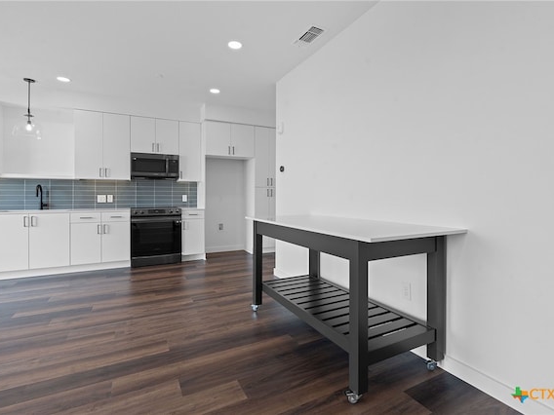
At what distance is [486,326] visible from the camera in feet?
5.38

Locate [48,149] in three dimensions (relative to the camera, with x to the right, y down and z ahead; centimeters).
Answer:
(-340, -86, 466)

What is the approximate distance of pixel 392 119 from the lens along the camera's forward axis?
2209mm

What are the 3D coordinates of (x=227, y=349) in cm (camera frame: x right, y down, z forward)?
(-34, 99, 216)

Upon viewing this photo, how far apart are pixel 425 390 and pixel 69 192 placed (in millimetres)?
5127

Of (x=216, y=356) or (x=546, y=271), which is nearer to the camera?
(x=546, y=271)

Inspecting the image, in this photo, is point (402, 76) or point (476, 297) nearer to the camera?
point (476, 297)

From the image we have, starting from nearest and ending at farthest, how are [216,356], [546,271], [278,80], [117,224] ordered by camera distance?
1. [546,271]
2. [216,356]
3. [278,80]
4. [117,224]

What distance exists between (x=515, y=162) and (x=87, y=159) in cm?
500

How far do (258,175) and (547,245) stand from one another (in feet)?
14.7

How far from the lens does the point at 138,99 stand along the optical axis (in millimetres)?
4755

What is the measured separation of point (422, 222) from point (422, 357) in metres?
0.89

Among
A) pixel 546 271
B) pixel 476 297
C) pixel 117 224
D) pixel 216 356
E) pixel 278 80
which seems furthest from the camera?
pixel 117 224

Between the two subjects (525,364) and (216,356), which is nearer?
(525,364)

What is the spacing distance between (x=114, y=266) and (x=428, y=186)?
439 centimetres

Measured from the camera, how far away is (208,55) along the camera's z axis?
10.6 feet

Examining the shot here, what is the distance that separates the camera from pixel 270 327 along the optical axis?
2.49m

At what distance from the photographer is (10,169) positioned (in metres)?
4.47

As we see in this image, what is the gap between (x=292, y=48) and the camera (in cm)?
303

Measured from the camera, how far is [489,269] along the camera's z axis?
5.32 feet

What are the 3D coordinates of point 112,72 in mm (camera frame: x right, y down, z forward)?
(-1933, -1591, 3672)

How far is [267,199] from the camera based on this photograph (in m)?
5.59

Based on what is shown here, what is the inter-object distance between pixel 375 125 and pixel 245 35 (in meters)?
1.47
